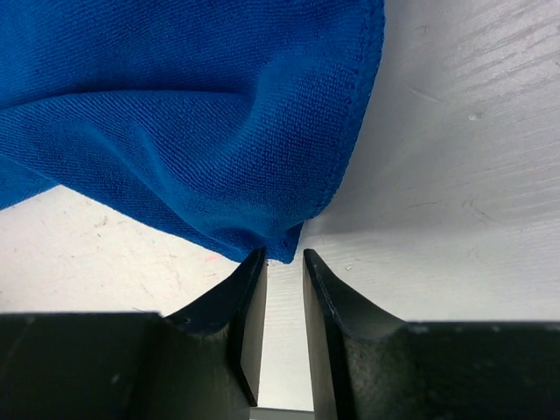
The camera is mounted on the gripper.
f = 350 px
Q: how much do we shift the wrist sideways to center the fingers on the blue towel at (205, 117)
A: 2.7 centimeters left
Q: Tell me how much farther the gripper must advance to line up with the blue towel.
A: 2.0 centimeters
